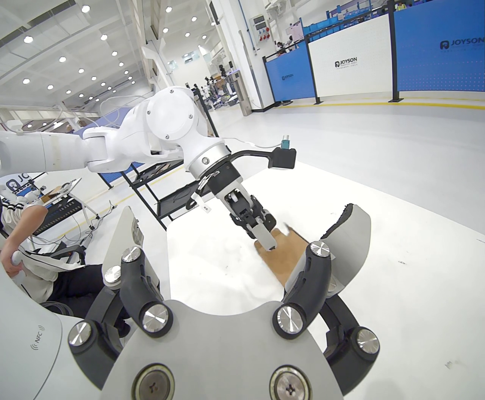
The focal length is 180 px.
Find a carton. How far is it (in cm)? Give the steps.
Location: (289, 256)
Edges: (267, 265), (303, 238)
Size in pixels = √((303 − 267)² + (265 − 238)²) = 45 px
Real size ≈ 10.7 cm
Distance = focal length × real size ÷ size in pixels = 180 × 10.7 ÷ 45 = 42.8 cm
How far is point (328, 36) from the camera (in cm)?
261.3
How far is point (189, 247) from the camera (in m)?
0.583
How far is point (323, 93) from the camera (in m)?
3.239
